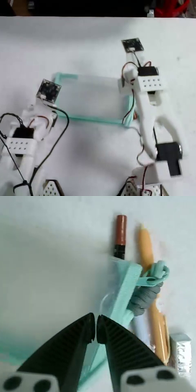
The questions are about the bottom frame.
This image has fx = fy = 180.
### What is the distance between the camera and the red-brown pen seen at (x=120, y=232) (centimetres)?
16.6

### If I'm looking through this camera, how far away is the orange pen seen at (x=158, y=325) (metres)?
0.179

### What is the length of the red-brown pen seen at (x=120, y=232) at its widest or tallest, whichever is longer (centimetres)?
3.8

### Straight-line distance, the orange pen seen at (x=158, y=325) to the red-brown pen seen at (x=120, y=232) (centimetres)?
9.5

